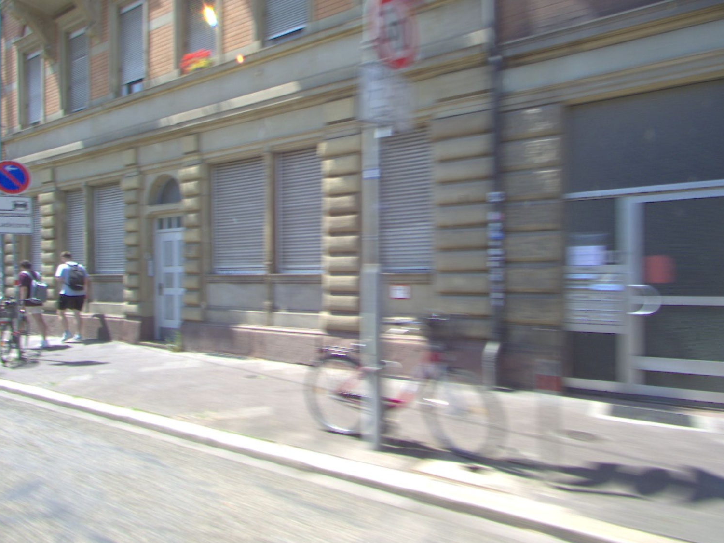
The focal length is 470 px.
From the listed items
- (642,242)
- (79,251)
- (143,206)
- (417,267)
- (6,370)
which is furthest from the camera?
(79,251)

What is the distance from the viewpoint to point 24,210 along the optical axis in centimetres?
841

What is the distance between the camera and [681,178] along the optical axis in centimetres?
518

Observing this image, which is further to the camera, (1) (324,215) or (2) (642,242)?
(1) (324,215)

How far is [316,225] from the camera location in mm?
7681

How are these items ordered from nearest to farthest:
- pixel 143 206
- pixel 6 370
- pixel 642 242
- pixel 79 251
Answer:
1. pixel 642 242
2. pixel 6 370
3. pixel 143 206
4. pixel 79 251

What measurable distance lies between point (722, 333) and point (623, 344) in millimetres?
896

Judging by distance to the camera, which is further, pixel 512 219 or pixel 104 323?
pixel 104 323

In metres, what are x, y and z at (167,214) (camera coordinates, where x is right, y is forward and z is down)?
(-4.01, 9.62, -1.11)

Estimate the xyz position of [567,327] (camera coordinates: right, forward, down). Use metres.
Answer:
(2.47, 5.76, 0.65)

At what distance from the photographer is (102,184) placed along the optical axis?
1071 cm

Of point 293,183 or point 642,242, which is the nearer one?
point 642,242

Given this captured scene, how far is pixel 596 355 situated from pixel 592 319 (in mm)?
394

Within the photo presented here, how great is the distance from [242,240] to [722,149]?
273 inches

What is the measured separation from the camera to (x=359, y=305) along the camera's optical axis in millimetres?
6974

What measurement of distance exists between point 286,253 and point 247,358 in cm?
181

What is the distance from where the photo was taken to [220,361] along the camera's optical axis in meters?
7.76

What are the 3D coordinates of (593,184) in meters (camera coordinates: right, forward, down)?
(2.70, 5.63, -0.97)

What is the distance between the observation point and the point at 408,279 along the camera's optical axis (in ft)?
21.8

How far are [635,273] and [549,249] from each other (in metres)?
0.97

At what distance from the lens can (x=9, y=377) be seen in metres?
6.70

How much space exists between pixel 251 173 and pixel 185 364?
11.1 feet

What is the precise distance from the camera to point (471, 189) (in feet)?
19.9
